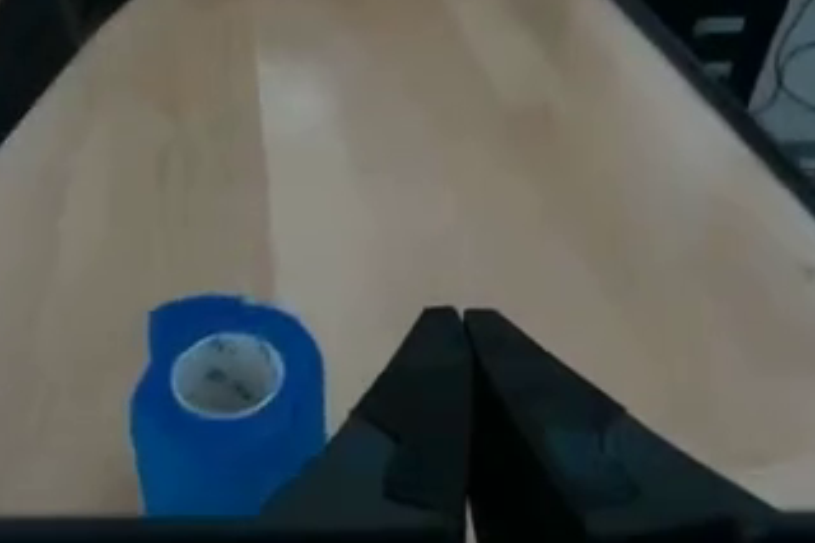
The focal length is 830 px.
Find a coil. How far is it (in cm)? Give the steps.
Position in the image: (227, 406)
Opposite edges: (131, 406), (322, 406)
Span in the image = 322 - 131 = 191 px
Real span ≈ 4.9 cm
Distance from the camera = focal length * real span / span in the image = 830 * 4.9 / 191 = 21.3 cm
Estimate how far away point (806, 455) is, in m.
0.270
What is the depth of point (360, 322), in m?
0.306
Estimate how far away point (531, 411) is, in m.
0.075
